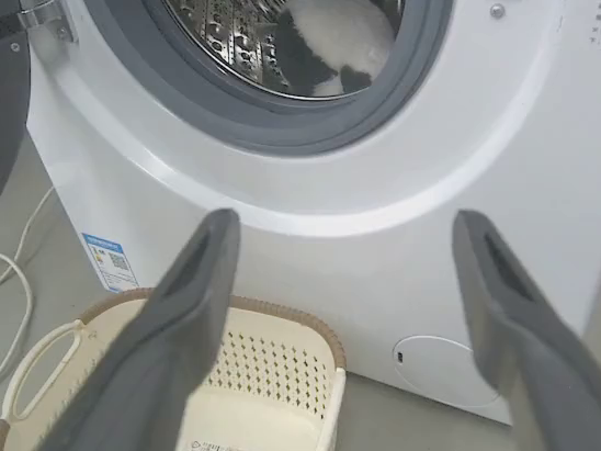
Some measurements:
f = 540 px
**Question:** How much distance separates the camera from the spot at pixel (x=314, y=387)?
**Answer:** About 23.7 inches.

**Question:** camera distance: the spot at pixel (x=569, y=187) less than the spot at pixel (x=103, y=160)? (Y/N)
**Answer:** Y.

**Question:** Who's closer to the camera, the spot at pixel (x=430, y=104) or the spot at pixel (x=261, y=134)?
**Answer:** The spot at pixel (x=430, y=104).

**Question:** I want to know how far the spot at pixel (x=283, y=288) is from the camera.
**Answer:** About 23.3 inches.

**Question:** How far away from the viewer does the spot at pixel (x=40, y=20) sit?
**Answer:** About 19.6 inches.

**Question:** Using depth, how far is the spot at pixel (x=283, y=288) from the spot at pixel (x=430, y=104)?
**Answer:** About 10.9 inches.

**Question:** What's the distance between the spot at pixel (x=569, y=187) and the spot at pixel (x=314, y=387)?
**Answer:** About 14.2 inches.

